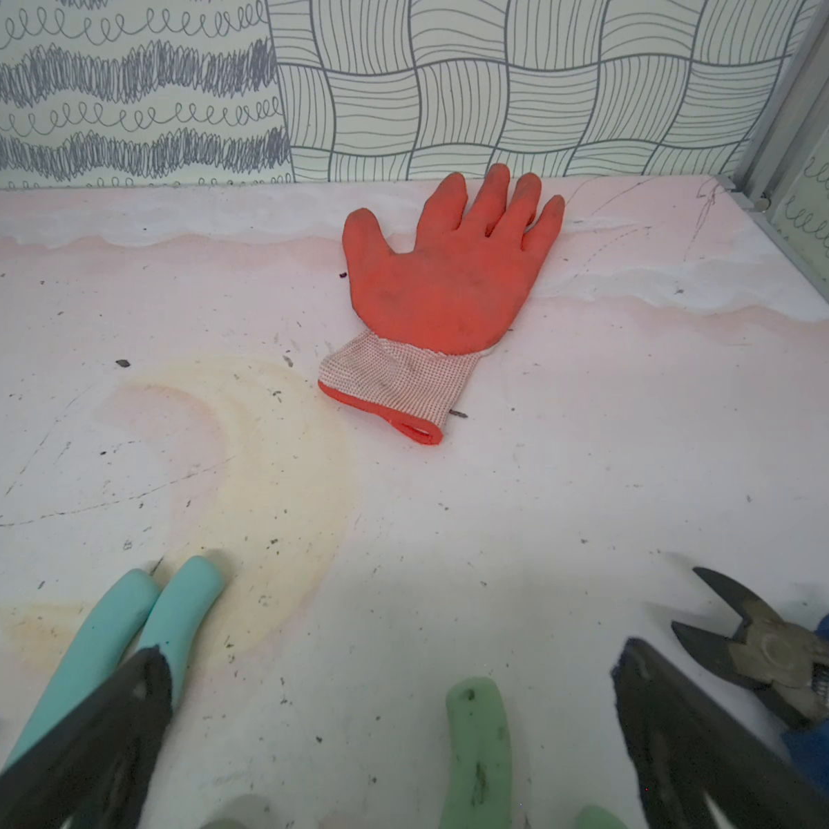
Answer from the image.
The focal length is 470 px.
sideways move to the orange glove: right by 1 inch
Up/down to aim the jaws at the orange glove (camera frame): up
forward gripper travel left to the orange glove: 7 inches
